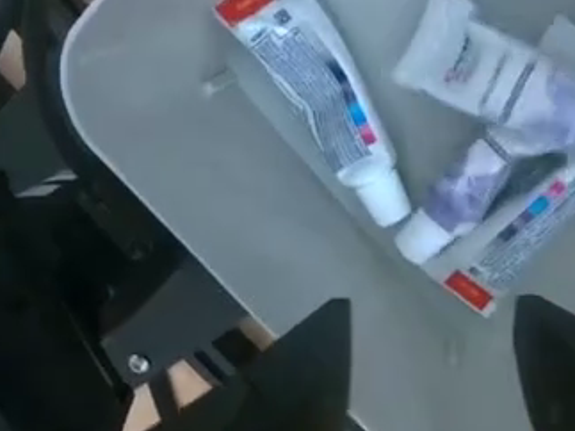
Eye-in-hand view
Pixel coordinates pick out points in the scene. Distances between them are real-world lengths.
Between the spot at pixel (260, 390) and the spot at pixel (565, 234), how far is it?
18.2 centimetres or so.
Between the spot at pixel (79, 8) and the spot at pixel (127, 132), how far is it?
9.1 centimetres or so.
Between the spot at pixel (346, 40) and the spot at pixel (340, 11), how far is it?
1.0 centimetres or so.
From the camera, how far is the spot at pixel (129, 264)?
Roughly 19.1 centimetres.
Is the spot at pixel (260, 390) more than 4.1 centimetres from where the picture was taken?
yes
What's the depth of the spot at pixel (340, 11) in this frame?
I'd estimate 20.4 centimetres.
